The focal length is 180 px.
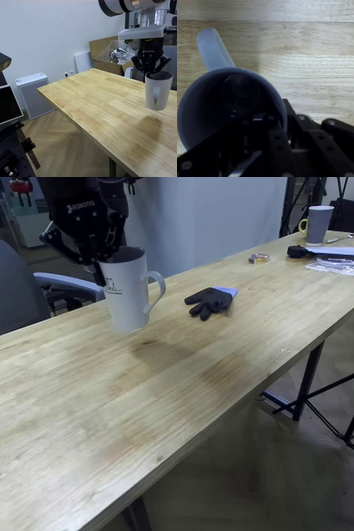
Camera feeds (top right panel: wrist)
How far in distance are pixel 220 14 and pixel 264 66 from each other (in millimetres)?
111

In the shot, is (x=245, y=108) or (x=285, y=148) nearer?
(x=285, y=148)

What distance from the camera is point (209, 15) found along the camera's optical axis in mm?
288

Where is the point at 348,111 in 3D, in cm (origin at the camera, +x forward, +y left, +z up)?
(33.7, -14.5, -4.1)

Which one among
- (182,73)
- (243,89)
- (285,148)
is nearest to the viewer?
(285,148)

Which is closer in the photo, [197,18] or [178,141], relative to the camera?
[197,18]

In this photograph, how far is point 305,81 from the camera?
0.32 m

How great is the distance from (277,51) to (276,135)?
0.736 ft

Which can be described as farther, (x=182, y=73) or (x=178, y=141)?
(x=178, y=141)

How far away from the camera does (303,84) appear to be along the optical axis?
323 millimetres

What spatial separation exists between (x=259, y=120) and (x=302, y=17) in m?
0.22

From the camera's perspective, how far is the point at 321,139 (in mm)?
100

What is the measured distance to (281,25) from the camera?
298mm

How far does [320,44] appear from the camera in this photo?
0.31 meters

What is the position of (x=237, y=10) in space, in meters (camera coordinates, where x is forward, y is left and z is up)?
(0.289, 0.045, 0.126)

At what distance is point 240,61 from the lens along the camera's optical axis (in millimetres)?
308

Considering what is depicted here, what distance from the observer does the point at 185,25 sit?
29.0cm

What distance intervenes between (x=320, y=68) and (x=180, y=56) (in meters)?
0.24

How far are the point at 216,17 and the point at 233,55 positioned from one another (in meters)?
0.07

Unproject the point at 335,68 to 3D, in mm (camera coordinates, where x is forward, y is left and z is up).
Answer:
(318, -115, 34)

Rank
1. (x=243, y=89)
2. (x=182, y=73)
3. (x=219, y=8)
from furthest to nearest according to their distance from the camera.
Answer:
1. (x=182, y=73)
2. (x=219, y=8)
3. (x=243, y=89)

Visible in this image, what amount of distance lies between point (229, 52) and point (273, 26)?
84mm

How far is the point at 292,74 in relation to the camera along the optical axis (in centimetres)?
31.7
